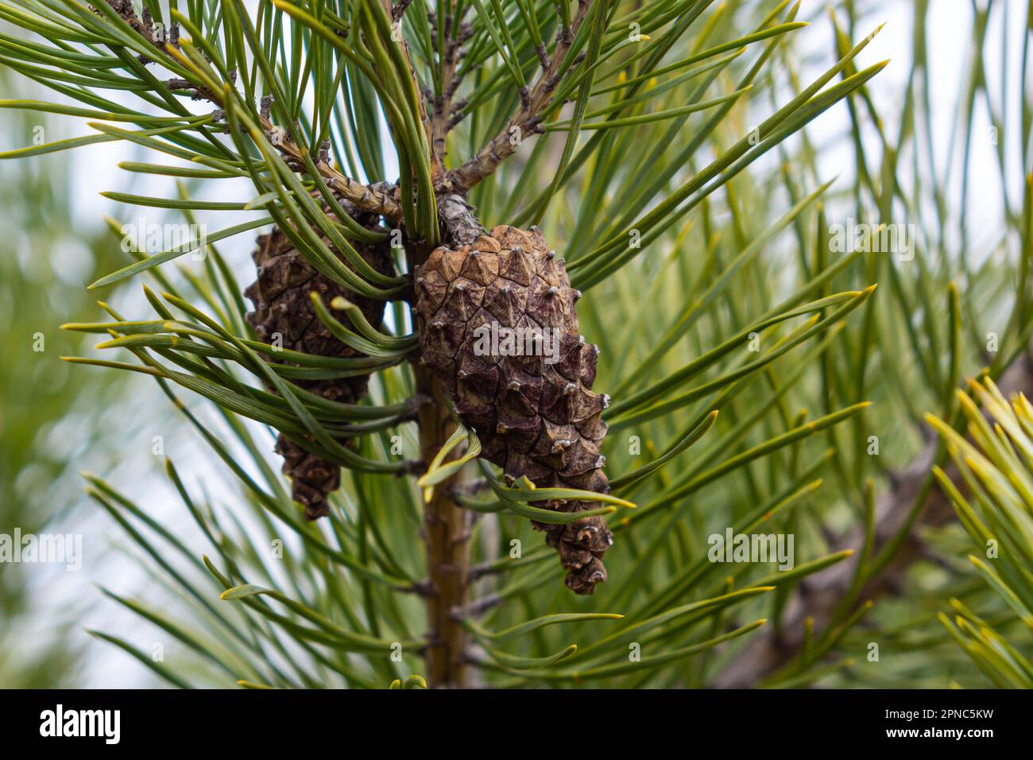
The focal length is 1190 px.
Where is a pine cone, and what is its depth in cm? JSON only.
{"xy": [528, 384], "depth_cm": 16.7}
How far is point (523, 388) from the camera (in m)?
0.166
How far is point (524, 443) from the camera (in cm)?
17.0
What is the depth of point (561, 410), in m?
0.169
